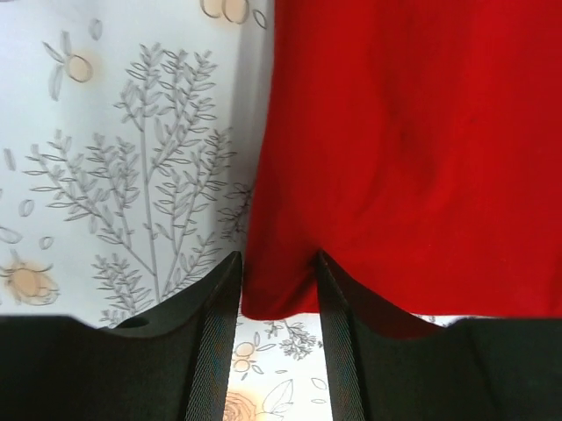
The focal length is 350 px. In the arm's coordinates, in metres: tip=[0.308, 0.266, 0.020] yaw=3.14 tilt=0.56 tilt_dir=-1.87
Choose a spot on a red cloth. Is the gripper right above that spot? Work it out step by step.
Red cloth: at (410, 161)
Going straight down, the gripper lands at: (278, 258)
Error right in the picture ≈ 0.056 m
Error up in the picture ≈ 0.041 m
Picture right, in the arm's axes = (cos(yaw), sin(yaw)) = (cos(3.14), sin(3.14)) = (-1.000, 0.002)
Picture up, in the arm's axes = (-sin(yaw), cos(yaw)) = (-0.002, -1.000)
Move = error right × picture right + error up × picture up = 0.056 × (-1.000, 0.002) + 0.041 × (-0.002, -1.000) = (-0.056, -0.041) m
Goal = tip + move = (0.308, 0.266) + (-0.056, -0.041) = (0.252, 0.225) m
Distance to move = √((-0.056)² + (-0.041)²) = 0.069 m
Lined up (within 0.02 m)? 0.069 ≥ 0.02, so no
